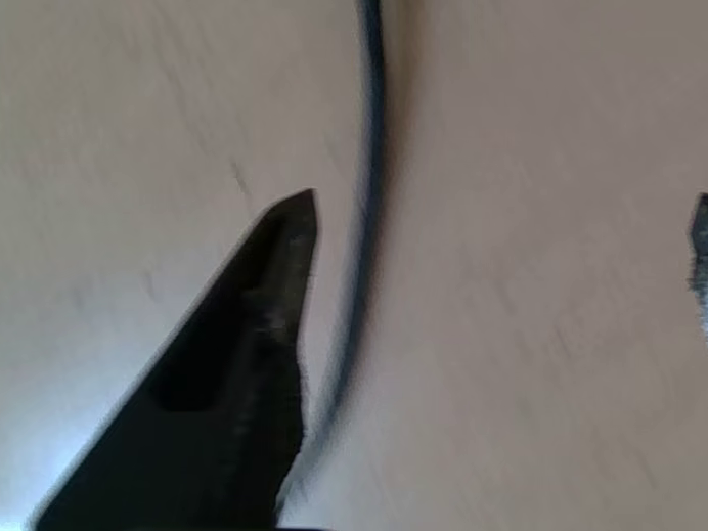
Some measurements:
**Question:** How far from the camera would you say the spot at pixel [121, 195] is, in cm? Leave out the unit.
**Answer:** 17.6

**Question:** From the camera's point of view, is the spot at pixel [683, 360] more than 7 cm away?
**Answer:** Yep

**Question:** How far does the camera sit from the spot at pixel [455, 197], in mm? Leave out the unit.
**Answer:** 156

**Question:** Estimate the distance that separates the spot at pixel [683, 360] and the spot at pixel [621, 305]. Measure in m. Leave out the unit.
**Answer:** 0.023

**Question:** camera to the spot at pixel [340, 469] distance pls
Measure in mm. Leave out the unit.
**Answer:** 199

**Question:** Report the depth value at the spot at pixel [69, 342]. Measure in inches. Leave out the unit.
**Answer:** 7.8

